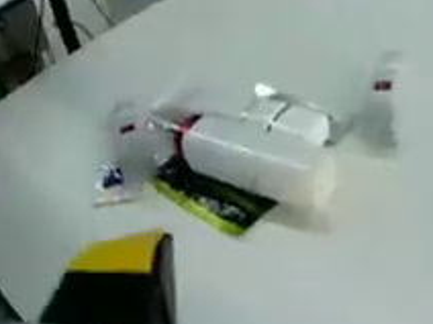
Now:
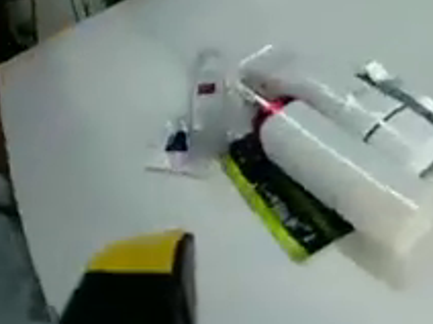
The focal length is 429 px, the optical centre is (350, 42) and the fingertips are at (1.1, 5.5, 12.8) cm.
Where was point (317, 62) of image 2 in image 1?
[220, 91]
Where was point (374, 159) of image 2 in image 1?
[278, 147]
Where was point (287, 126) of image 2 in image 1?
[201, 140]
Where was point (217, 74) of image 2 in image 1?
[134, 117]
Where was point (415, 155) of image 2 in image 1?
[308, 139]
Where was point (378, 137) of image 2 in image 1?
[277, 131]
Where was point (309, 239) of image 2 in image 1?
[241, 218]
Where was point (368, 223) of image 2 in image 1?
[288, 192]
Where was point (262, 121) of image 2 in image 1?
[180, 140]
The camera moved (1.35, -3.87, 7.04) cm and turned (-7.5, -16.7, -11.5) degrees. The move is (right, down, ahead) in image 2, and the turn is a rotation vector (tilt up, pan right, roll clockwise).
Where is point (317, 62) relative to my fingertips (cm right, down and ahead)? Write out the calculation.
Same point in image 1: (220, 91)
Lens distortion: small
With the camera's turn undone = (220, 91) rotated by (7.5, 16.7, 11.5) degrees = (347, 20)
Shift in y = 20 - 62 = -42 px
Pixels from centre = 20 - 42 = -22 px
Depth = (focal length * move down - pixels from centre * move ahead) / shift = (429 * (-3.87) - (-22) * 7.04) / (-42) = (-1660.23 - (-154.88)) / (-42) = -1505.35 / (-42) = 35.8 cm
Right of the camera = (x - centre x) * depth / focal length = (317 - 350) * 35.8 / 429 = -2.8 cm
Down from the camera = (y - centre y) * depth / focal length = (62 - 42) * 35.8 / 429 = 1.7 cm
From the fingertips = (right, down, depth) - fingertips = (-2.8, 1.7, 35.8) - (1.1, 5.5, 12.8) = (-3.9, -3.8, 23.0) cm
Between the fingers? no
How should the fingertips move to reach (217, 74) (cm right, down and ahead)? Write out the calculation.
Same point in image 1: (134, 117)
Lens distortion: too large to triangulate
Depth ≈ 34.5 cm
Right of the camera ≈ -11.1 cm
Down from the camera ≈ 2.7 cm
From the fingertips = (right, down, depth) - fingertips = (-11.1, 2.7, 34.5) - (1.1, 5.5, 12.8) = (-12.2, -2.8, 21.7) cm
Between the fingers? no
